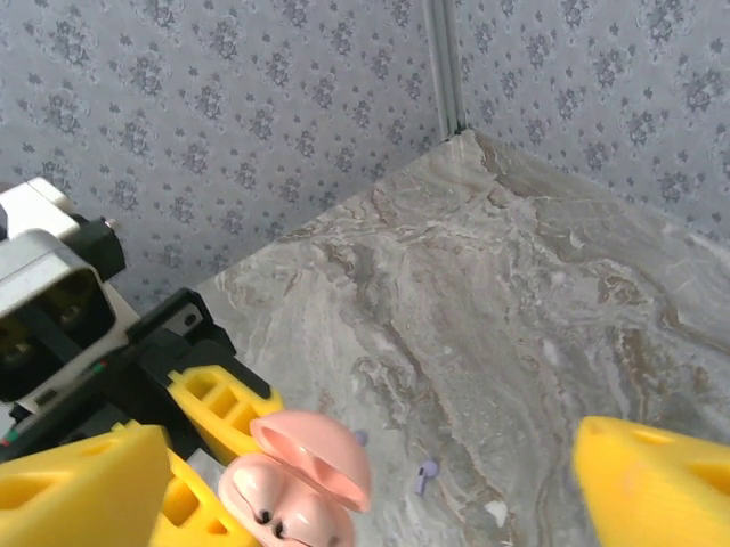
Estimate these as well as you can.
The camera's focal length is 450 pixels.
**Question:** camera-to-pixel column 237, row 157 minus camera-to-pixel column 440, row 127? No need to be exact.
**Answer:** -0.18 m.

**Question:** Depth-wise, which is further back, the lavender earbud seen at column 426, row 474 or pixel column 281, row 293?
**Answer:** Pixel column 281, row 293.

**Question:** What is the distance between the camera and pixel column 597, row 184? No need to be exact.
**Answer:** 0.68 m.

